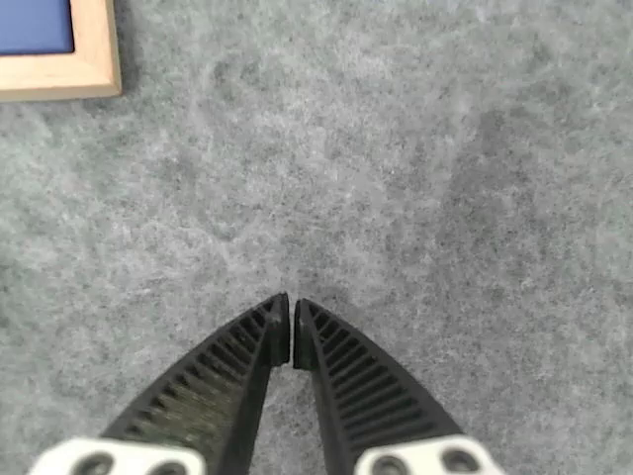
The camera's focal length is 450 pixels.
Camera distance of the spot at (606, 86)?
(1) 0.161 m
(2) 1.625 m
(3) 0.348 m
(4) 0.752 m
(1)
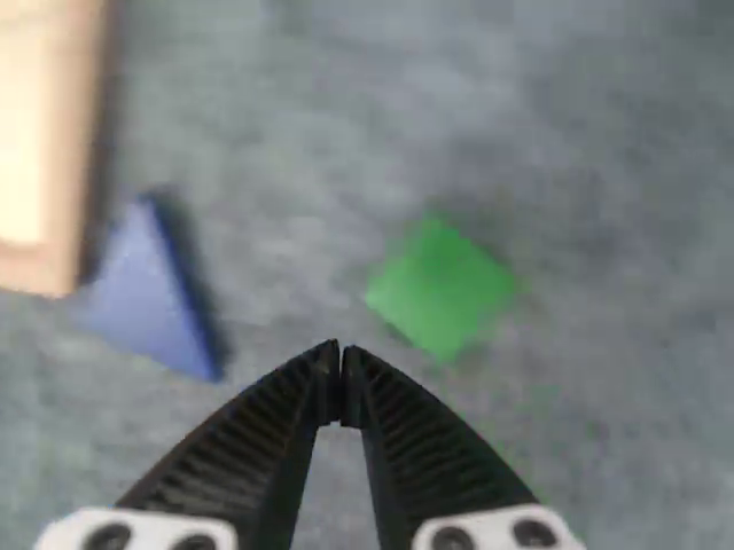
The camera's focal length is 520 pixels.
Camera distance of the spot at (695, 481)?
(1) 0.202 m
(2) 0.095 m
(1)
